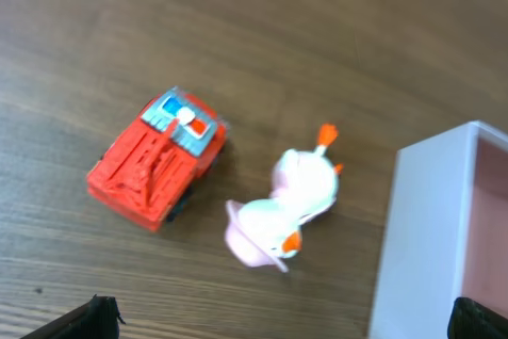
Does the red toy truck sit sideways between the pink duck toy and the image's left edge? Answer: Yes.
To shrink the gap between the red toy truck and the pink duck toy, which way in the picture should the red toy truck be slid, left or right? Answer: Right.
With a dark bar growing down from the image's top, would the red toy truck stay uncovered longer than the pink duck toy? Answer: No.
